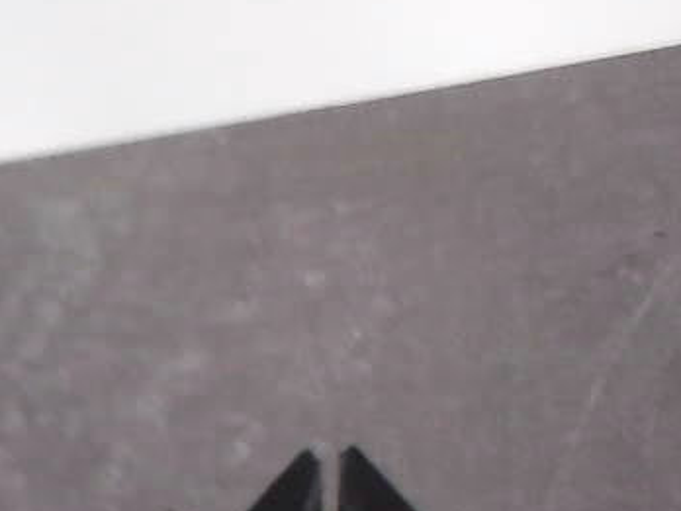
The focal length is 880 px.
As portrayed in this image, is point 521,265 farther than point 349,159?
No

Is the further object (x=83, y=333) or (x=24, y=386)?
(x=83, y=333)

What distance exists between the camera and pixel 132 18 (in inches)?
27.27

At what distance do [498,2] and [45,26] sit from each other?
1.160 feet

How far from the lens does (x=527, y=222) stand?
0.51 metres

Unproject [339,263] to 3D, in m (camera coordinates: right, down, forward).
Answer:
(-0.001, 0.005, 0.505)

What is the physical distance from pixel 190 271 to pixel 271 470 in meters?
0.19

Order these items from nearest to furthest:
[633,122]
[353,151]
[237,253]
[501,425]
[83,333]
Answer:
[501,425]
[83,333]
[237,253]
[633,122]
[353,151]

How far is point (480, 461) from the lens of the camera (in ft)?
1.15

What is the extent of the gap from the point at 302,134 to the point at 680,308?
1.173 ft

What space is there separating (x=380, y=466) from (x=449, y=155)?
0.997 ft

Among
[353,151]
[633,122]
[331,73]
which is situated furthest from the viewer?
[331,73]

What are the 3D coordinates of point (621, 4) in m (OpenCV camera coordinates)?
(0.216, -0.193, 0.689)

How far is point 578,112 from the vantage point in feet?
2.08

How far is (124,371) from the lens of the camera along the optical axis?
0.45m

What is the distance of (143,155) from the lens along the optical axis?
0.72m

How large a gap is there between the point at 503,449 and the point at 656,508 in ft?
0.20

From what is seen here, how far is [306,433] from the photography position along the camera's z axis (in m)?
0.38

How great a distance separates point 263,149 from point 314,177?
0.259ft

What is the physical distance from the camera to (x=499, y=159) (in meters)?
0.59

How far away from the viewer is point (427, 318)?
1.451 feet

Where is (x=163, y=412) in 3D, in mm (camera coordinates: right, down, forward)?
(-83, 74, 413)

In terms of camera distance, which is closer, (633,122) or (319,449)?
(319,449)
